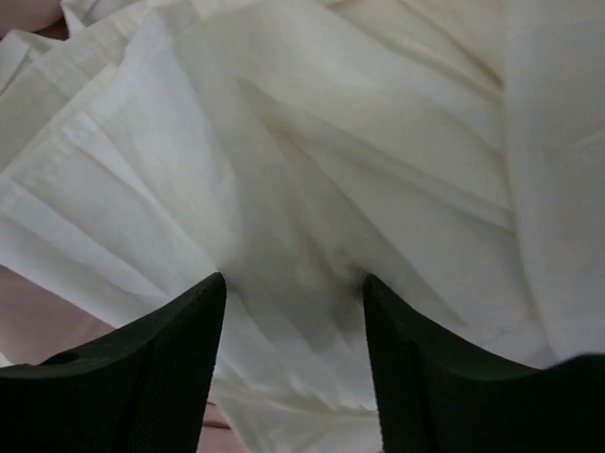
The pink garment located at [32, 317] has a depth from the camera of 14 cm.
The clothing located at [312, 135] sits 13 cm from the camera.
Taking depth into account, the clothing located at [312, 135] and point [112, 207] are 7 cm apart.
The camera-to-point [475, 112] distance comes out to 12 cm.
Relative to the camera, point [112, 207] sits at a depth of 14 cm.
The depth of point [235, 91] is 13 cm.
